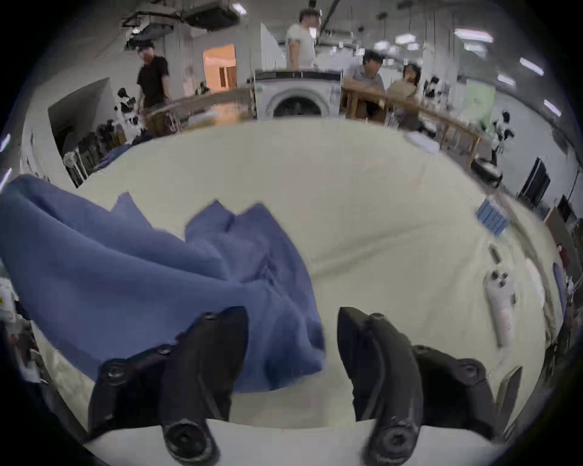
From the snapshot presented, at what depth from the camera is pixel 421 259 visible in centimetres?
18.0

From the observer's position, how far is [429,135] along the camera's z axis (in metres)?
2.401

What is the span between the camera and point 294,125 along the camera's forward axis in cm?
56.3

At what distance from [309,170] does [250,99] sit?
50.01 inches

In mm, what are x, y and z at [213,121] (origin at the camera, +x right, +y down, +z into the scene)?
(-761, -1097, 1348)

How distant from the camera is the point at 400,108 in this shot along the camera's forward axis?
144.4cm

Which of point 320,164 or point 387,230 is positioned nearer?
point 387,230

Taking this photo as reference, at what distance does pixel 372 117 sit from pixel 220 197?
78.44 inches

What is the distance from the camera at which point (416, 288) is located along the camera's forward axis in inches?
6.12

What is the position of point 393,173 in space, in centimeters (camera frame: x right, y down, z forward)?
(22.2, -13.2, 32.1)

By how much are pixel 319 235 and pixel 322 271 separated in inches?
1.92

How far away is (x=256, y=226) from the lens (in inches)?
8.32

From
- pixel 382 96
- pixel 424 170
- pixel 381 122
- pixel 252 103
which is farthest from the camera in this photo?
pixel 381 122

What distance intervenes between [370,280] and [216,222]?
0.660ft

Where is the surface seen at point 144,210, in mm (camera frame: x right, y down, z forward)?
(-283, -44, 252)

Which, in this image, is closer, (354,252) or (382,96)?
(354,252)

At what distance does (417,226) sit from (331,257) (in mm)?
154

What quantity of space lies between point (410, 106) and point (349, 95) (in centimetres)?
47.9

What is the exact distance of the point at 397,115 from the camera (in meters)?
1.498

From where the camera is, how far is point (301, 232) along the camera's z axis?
0.211 metres

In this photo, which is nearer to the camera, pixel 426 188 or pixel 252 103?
pixel 426 188

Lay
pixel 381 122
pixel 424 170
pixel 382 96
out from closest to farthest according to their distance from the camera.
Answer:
pixel 424 170
pixel 382 96
pixel 381 122

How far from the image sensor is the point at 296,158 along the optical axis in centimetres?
34.8
